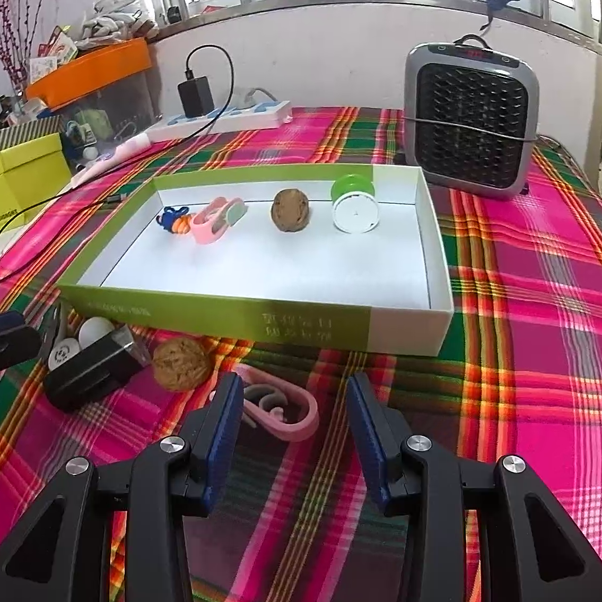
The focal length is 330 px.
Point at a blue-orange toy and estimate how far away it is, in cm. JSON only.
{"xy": [174, 220], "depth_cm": 25.0}
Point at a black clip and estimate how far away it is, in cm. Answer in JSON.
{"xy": [92, 374], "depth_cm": 14.8}
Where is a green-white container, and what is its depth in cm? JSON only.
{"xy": [355, 204], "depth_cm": 20.9}
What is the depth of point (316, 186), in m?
0.252
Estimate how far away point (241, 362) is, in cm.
16.7
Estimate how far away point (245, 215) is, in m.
0.262
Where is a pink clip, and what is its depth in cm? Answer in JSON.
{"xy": [280, 411], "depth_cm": 13.4}
